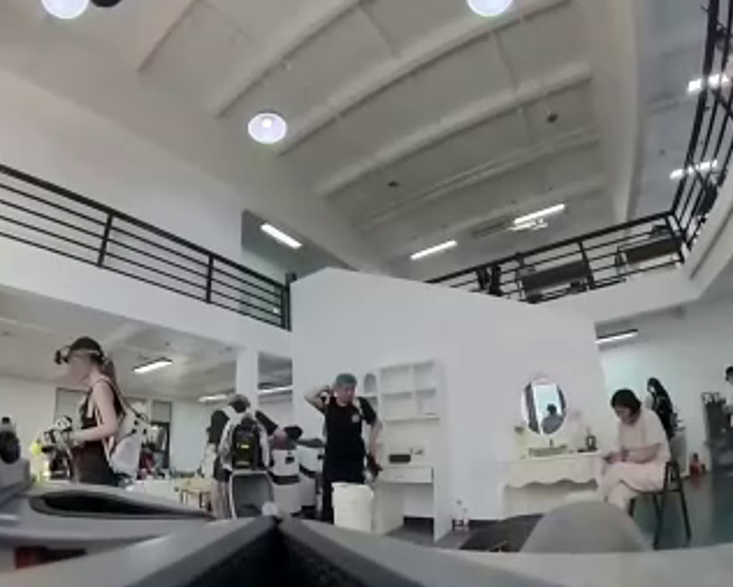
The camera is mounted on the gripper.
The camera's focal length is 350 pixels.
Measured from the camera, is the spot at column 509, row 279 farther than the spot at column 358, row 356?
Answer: yes
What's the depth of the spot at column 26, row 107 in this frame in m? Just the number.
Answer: 2.64
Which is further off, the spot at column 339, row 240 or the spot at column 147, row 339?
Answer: spot at column 339, row 240
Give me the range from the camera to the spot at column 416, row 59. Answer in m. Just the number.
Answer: 4.97
